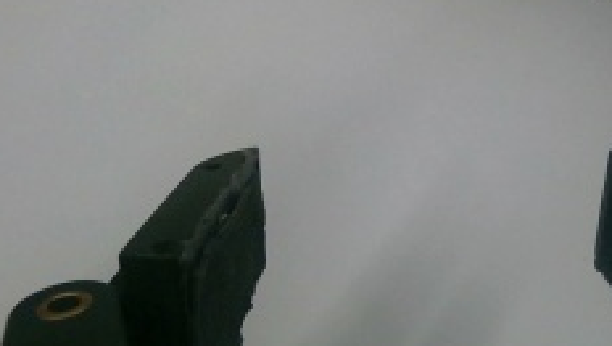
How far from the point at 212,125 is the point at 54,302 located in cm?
15.4

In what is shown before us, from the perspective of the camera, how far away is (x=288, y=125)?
0.739 ft

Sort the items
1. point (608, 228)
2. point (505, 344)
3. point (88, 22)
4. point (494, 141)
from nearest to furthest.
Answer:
1. point (608, 228)
2. point (505, 344)
3. point (494, 141)
4. point (88, 22)

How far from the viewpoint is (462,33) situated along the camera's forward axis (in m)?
0.26

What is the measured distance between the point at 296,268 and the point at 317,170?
3.9 centimetres

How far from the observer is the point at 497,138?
0.23 metres

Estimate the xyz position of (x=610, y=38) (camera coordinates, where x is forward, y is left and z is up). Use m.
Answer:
(0.259, -0.148, 0.066)

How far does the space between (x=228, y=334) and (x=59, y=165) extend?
15.2 centimetres

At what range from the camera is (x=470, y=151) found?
221 mm

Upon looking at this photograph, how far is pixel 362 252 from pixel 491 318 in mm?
49

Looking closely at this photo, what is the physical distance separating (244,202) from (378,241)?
0.12 m

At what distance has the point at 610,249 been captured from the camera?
0.302ft

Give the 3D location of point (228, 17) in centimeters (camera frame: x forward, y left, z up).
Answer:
(25.5, 3.3, 6.8)

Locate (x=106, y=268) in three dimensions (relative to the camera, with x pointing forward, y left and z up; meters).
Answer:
(0.193, 0.062, -0.030)

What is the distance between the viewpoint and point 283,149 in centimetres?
22.0

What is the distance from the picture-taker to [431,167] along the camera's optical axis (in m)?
0.22

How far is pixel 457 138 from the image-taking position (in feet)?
0.74

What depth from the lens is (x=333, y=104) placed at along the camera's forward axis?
0.761ft

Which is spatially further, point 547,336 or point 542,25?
point 542,25

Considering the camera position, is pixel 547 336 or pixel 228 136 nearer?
pixel 547 336

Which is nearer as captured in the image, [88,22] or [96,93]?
[96,93]

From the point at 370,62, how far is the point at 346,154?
5.0 centimetres

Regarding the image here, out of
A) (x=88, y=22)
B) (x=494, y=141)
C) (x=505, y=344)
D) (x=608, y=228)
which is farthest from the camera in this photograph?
(x=88, y=22)
